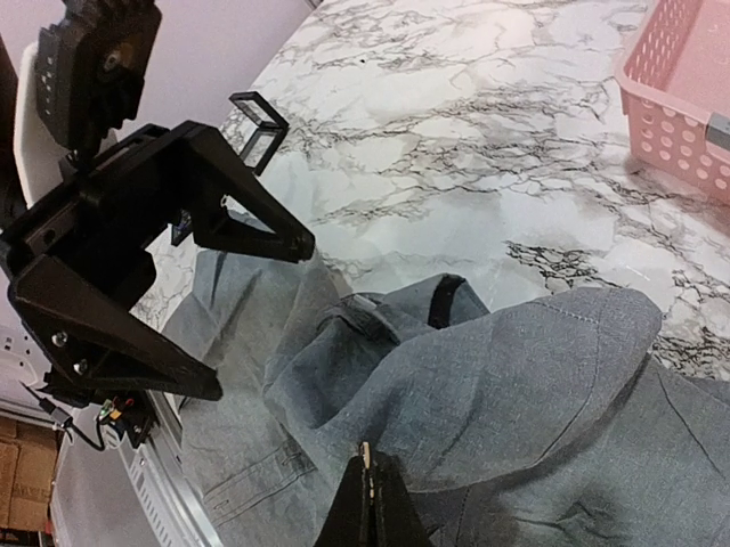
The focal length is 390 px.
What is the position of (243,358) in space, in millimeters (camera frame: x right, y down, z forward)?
(-101, 71, 305)

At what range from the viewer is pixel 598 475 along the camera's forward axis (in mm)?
158

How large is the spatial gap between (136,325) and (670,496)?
251 mm

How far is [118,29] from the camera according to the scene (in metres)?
0.081

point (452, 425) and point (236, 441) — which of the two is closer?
point (452, 425)

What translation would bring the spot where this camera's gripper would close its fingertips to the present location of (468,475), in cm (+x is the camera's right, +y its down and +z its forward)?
(3.6, 2.1, 3.1)

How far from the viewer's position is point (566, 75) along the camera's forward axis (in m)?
0.290

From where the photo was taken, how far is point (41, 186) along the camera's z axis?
0.131 m

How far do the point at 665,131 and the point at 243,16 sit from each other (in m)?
0.705

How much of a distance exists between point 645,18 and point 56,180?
0.353 metres

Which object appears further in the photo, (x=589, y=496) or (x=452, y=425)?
(x=589, y=496)

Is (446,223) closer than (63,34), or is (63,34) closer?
(63,34)

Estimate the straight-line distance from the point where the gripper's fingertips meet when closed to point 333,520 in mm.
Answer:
31

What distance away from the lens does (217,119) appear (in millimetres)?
647

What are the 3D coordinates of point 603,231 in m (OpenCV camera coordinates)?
(0.162, -0.027, 0.231)

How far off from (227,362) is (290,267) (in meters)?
0.104

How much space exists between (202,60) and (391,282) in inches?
22.15

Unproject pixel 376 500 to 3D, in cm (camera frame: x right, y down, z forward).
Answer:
(0.2, 4.5, 6.8)

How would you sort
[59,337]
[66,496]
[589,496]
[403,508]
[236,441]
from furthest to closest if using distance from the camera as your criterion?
1. [66,496]
2. [236,441]
3. [589,496]
4. [59,337]
5. [403,508]

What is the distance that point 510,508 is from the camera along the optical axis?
171mm

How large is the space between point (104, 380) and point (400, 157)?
307 mm

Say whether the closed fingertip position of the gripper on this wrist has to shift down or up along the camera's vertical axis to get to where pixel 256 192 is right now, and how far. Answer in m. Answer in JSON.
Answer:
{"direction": "up", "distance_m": 0.088}

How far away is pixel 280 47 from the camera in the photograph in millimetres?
672

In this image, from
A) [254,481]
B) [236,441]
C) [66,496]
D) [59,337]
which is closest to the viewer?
[59,337]

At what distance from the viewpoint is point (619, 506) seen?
5.75 inches

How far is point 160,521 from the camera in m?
0.365

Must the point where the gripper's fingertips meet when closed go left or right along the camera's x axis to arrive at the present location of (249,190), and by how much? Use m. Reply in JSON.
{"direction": "left", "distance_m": 0.052}
